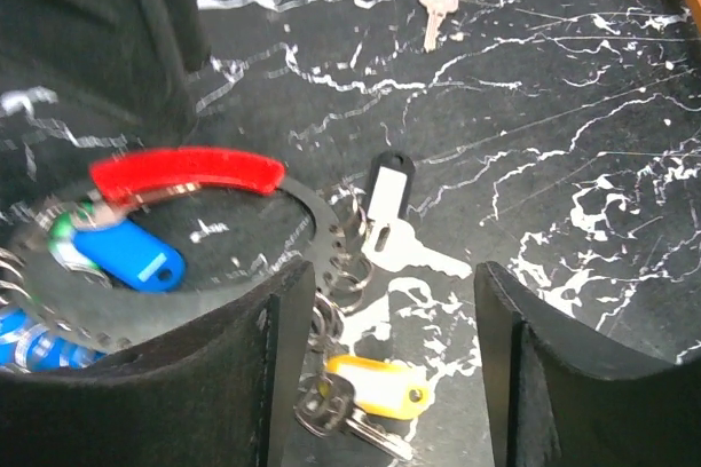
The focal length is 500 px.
Question: Next, the distance between the blue key seen at (142,261) and the yellow key seen at (391,387).
(A) 59 millimeters
(B) 118 millimeters
Answer: B

Question: If you measured the blue key seen at (142,261) with a tape, what would you get along its longest side?
(A) 40 millimeters
(B) 22 millimeters
Answer: A

Question: Quick one: is the blue key seen at (142,261) under 10 millimeters wide?
(A) No
(B) Yes
Answer: A

Question: In this picture, how far from the camera is the blue key seen at (142,261)?
(A) 108 millimeters
(B) 206 millimeters
Answer: B

